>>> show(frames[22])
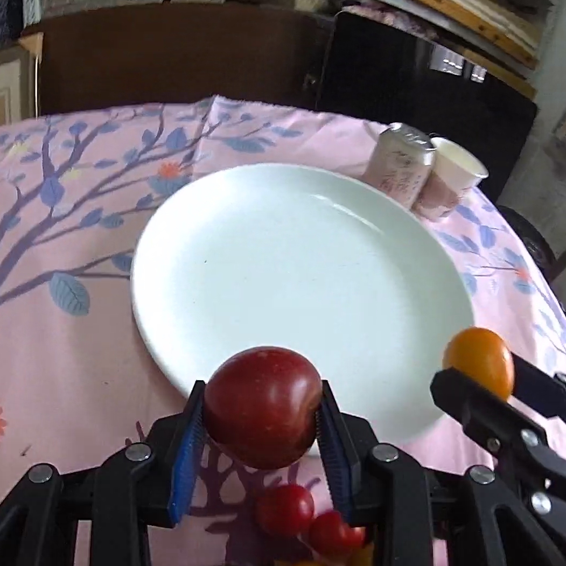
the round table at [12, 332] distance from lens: 18.8 cm
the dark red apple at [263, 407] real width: 3.5 cm
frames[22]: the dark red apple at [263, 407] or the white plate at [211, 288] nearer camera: The dark red apple
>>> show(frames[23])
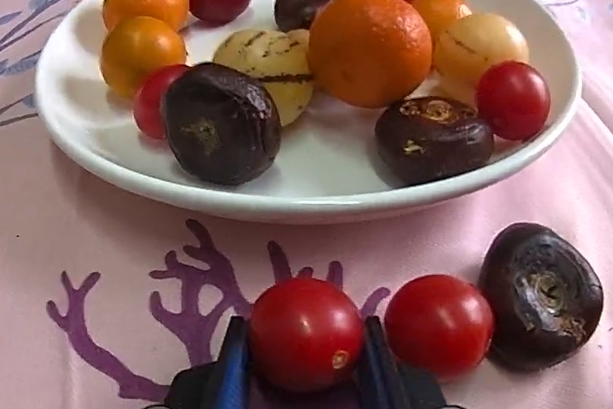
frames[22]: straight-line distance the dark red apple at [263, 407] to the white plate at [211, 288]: 15.3 cm
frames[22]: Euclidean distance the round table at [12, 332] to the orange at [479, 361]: 27.6 cm
